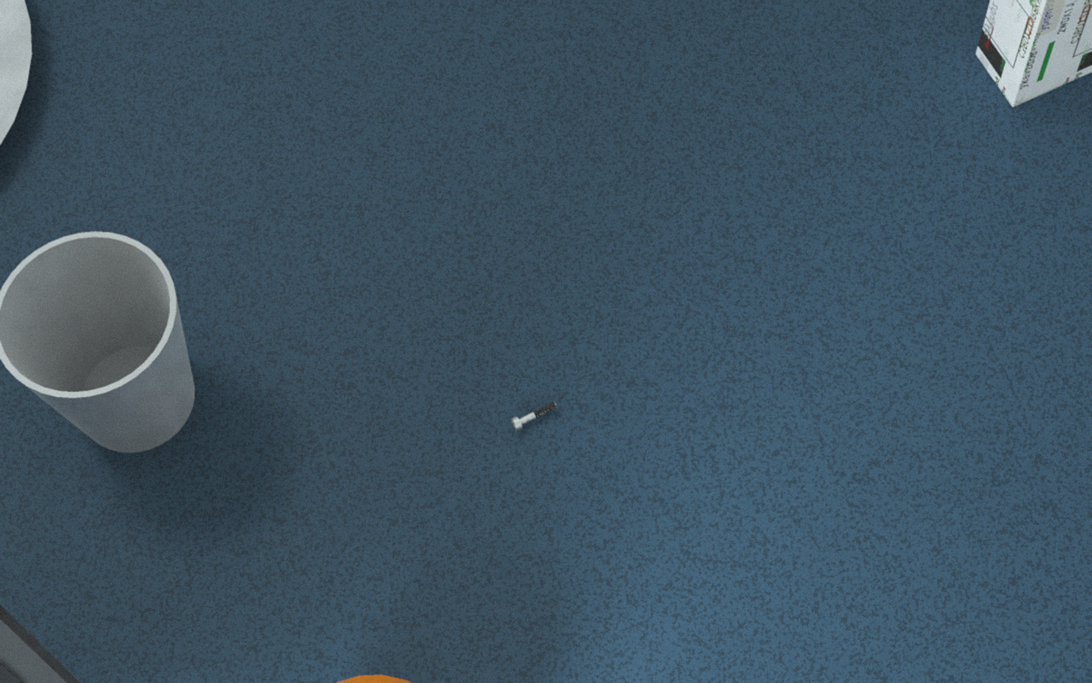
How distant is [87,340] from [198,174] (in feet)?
0.41

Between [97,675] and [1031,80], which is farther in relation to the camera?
[1031,80]

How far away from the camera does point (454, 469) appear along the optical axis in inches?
37.88

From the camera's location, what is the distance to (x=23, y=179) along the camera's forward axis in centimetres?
105.1

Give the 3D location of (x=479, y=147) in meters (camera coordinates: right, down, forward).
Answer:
(-0.037, -0.108, 1.045)

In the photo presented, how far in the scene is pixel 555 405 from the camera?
38.14 inches

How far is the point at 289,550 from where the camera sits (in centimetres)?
94.8

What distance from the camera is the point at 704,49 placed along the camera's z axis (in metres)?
1.06

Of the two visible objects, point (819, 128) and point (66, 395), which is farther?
point (819, 128)

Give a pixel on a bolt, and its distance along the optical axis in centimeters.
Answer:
(531, 416), 96.7 centimeters

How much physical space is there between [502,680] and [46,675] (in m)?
0.39

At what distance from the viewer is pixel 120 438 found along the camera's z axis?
0.95 metres

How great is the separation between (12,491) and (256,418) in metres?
0.13

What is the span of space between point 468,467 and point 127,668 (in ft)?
0.64

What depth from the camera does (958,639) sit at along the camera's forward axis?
0.91 metres

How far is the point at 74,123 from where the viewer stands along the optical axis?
1065mm

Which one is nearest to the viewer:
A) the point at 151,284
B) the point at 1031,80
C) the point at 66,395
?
the point at 66,395

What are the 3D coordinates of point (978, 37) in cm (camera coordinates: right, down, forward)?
(24.4, -17.1, 105.9)
